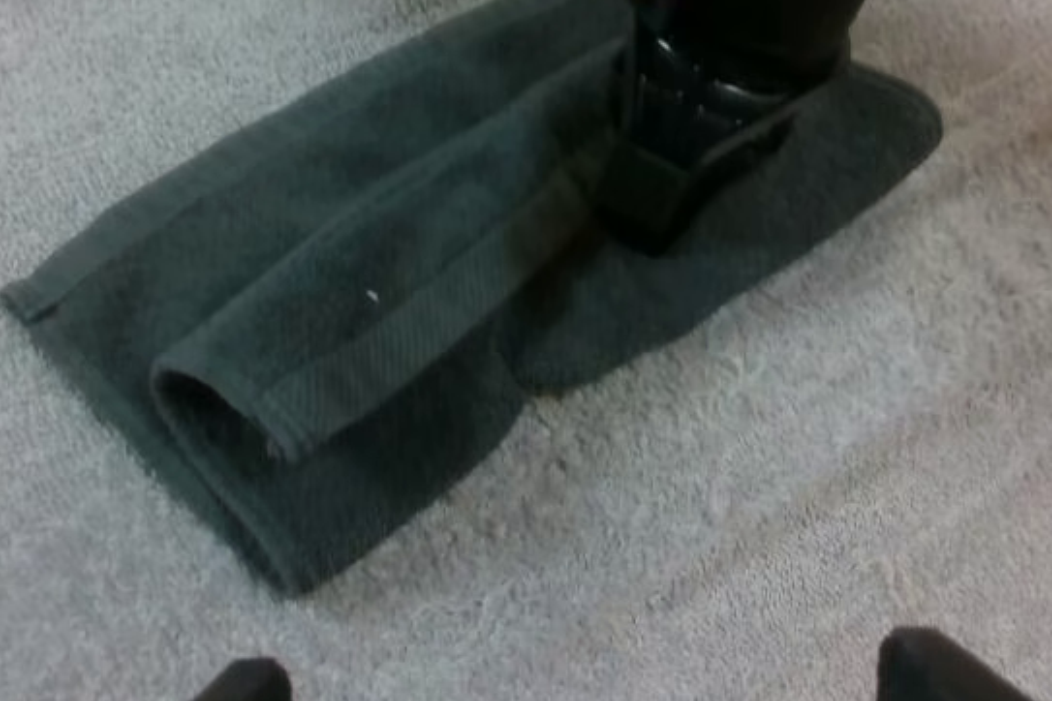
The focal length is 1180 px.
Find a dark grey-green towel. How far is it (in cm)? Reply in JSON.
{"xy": [320, 316], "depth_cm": 26.0}
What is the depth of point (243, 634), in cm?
26.1
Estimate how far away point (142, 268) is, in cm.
27.8
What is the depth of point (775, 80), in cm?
26.2
